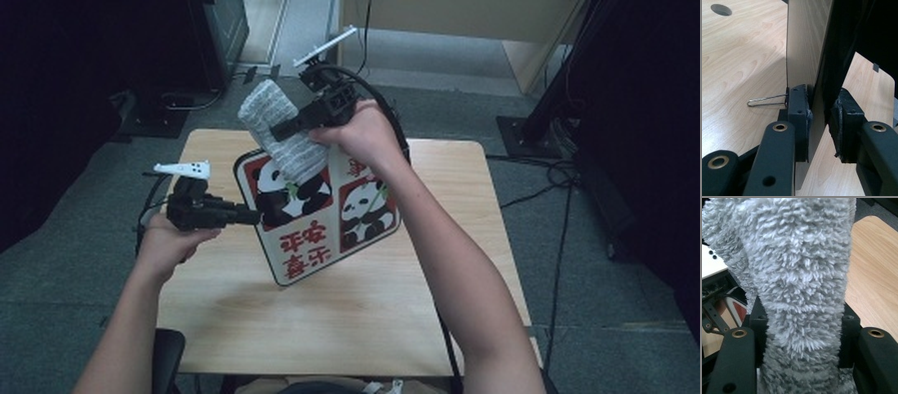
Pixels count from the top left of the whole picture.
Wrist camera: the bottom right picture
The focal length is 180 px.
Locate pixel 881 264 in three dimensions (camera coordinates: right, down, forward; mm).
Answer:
(194, -76, 447)

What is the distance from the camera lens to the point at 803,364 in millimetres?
73

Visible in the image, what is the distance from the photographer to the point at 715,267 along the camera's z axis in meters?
0.188

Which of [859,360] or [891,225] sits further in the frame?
[891,225]

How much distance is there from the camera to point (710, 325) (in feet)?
0.698

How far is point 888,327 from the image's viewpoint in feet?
1.239

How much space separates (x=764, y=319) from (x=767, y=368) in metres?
0.022

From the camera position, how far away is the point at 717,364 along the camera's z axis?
0.177 ft

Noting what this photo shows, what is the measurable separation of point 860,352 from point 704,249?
18.7 centimetres

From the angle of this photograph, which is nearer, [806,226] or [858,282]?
[806,226]

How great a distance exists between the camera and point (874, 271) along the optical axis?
44.4 cm

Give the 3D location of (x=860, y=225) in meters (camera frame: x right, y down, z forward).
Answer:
(0.171, -0.201, 0.520)

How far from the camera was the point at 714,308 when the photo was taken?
224mm

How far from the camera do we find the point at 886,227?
19.44 inches

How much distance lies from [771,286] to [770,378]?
0.042 m

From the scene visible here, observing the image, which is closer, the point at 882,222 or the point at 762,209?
the point at 762,209

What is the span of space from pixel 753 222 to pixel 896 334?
38.1cm
